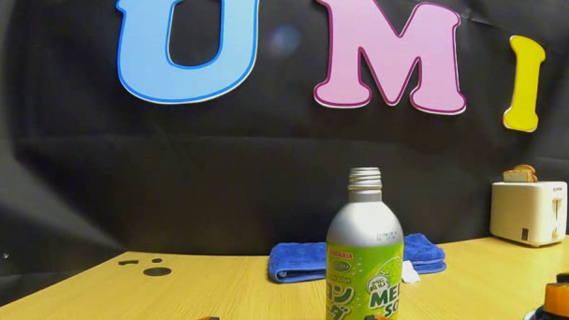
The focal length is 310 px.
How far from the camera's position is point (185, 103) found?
19.17 inches

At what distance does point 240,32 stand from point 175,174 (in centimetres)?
30.7

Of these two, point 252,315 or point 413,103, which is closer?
point 252,315

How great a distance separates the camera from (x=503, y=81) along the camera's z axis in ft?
1.76

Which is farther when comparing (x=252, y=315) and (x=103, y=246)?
(x=103, y=246)

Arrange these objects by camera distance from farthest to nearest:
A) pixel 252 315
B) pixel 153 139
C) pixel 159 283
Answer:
pixel 153 139
pixel 159 283
pixel 252 315

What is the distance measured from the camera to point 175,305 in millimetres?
325

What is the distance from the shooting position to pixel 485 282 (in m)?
0.34

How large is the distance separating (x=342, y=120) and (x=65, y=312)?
0.55 metres

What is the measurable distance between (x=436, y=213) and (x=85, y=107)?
74.2 cm

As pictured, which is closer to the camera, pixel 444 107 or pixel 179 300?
pixel 179 300

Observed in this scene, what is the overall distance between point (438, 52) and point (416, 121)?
0.559 ft

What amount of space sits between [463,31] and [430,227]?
1.632 feet

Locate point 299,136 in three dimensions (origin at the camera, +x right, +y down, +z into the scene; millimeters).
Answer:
(25, -47, 513)

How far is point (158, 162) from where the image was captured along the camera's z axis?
0.50 metres

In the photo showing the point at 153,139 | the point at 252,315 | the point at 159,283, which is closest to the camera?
the point at 252,315

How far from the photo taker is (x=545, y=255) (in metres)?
0.39

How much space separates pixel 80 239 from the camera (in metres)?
0.49

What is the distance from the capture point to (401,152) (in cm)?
53.4

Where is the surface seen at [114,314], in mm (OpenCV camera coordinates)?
(-212, 209, 277)

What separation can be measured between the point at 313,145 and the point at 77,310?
473 mm

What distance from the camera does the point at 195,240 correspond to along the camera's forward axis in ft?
1.74

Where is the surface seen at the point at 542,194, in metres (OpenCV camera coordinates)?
(0.535, 0.067, 0.448)
